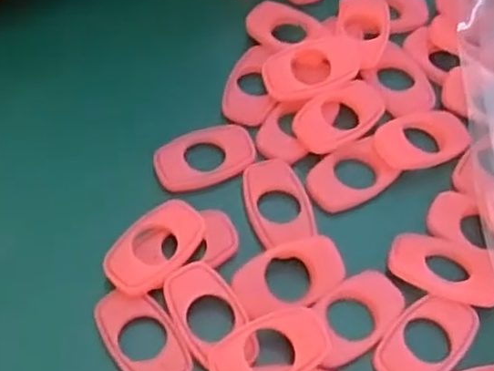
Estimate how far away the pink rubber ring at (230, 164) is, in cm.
23.0
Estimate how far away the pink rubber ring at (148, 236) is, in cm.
20.8
